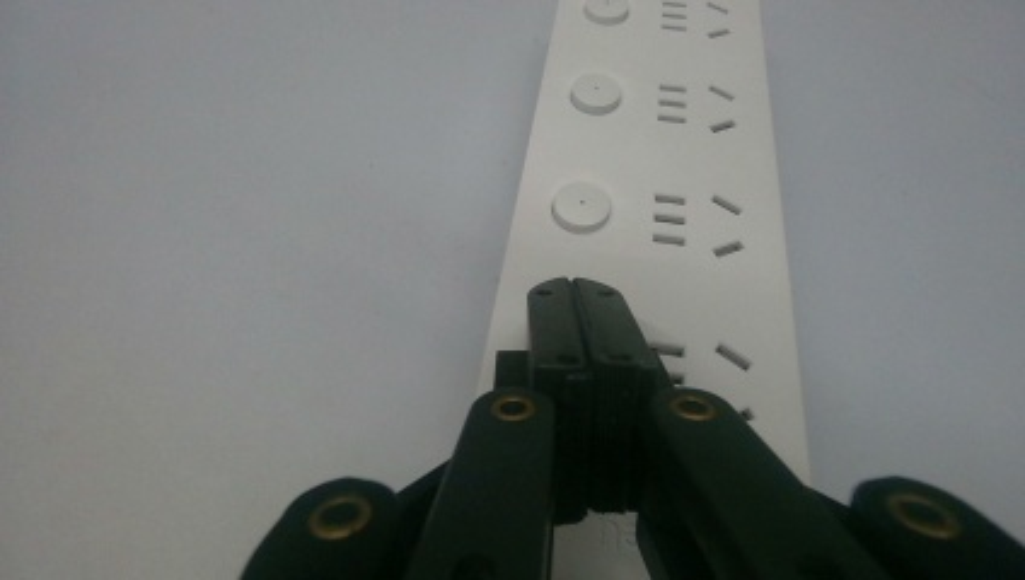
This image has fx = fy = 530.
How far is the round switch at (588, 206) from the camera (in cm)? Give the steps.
Real size ≈ 1.4 cm
Endpoints: (552, 206), (610, 206)
Size in the image = 610 - 552 = 58 px
Distance = focal length · real size / size in the image = 530 · 1.4 / 58 = 12.8 cm
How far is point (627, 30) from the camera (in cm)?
17.9
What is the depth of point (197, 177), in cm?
18.5
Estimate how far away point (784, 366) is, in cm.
9.7
